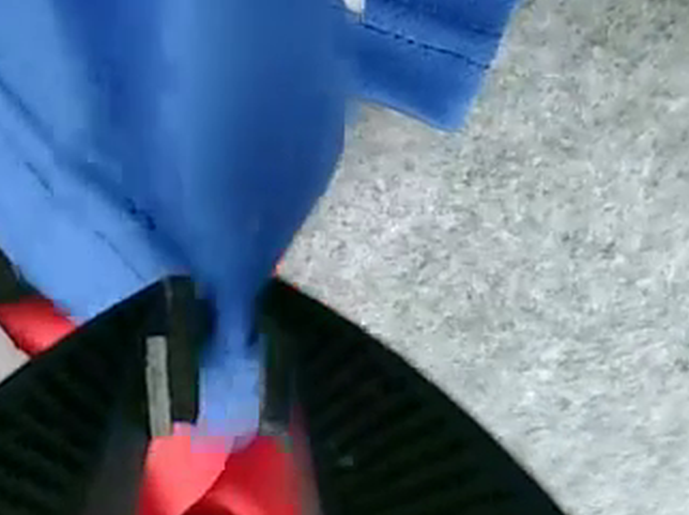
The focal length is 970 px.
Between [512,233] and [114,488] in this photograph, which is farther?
[512,233]

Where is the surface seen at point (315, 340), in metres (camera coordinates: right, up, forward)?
(-0.003, -0.010, 0.117)

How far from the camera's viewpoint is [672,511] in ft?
0.883

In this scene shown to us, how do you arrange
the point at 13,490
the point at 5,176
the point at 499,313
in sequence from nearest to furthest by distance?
1. the point at 13,490
2. the point at 5,176
3. the point at 499,313

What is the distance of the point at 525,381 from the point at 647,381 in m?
0.030

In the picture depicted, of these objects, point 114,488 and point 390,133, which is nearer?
point 114,488

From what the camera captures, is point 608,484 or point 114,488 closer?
point 114,488

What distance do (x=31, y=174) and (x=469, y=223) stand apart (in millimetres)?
93

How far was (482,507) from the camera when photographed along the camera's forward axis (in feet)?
0.302

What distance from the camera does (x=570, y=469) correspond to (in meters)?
0.255

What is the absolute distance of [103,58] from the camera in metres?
0.155

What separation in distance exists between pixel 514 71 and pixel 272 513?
0.335 feet

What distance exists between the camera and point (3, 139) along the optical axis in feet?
0.552

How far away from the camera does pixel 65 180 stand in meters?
0.170

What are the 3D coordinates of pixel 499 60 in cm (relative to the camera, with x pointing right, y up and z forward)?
(3.1, 3.9, 19.3)

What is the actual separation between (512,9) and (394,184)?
0.138ft

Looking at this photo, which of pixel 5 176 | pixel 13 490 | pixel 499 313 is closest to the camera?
pixel 13 490

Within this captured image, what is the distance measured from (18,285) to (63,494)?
0.114 m

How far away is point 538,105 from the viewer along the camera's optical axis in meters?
0.200

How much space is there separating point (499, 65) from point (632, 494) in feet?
0.412

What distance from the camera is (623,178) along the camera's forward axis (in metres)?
0.213

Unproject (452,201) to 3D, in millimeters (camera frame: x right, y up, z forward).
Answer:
(23, 12, 208)

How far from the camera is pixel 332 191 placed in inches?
7.90
